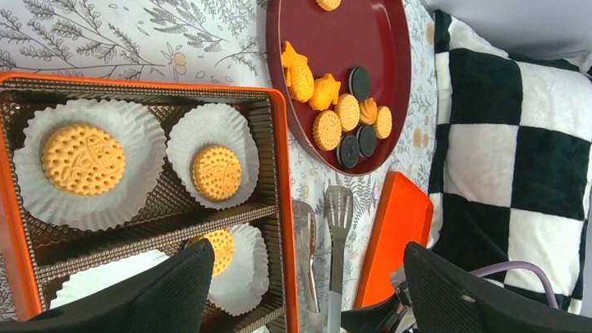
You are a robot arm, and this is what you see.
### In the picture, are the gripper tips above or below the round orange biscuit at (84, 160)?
In the picture, the gripper tips are below the round orange biscuit at (84, 160).

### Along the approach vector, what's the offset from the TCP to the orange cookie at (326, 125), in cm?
Ignoring sideways offset, the orange cookie at (326, 125) is ahead of the fingertips along the gripper's axis by 26.4 centimetres.

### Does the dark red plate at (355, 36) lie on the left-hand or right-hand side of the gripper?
With the gripper as reference, the dark red plate at (355, 36) sits to the right.

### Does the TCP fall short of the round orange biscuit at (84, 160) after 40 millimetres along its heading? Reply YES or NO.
YES

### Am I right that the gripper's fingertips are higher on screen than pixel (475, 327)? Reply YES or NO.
YES.

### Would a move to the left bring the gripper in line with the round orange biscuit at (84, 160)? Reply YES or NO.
YES

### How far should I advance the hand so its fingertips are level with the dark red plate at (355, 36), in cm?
The axial distance from the jaws to the dark red plate at (355, 36) is 39.8 centimetres.

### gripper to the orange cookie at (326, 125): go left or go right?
Relative to the end effector, the orange cookie at (326, 125) falls on the right.

